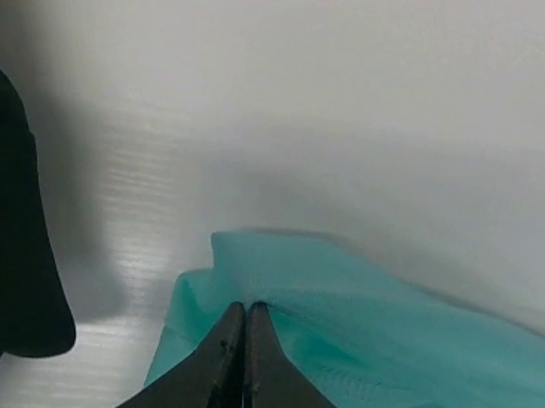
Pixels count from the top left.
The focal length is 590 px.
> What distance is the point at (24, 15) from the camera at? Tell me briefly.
22.2 centimetres or so.
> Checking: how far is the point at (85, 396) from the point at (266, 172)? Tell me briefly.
Approximately 10.9 centimetres.
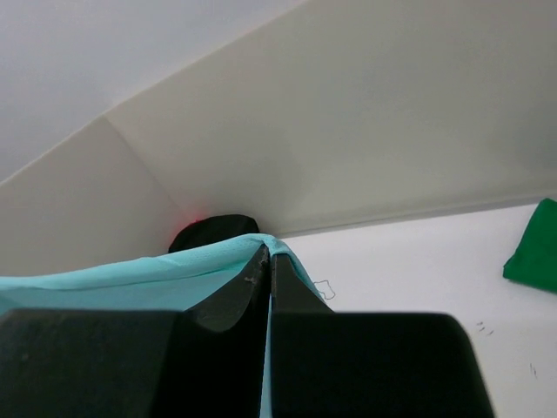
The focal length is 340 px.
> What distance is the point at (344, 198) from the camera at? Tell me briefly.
90.9 centimetres or so.
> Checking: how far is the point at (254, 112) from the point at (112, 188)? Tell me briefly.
Approximately 47.9 centimetres.
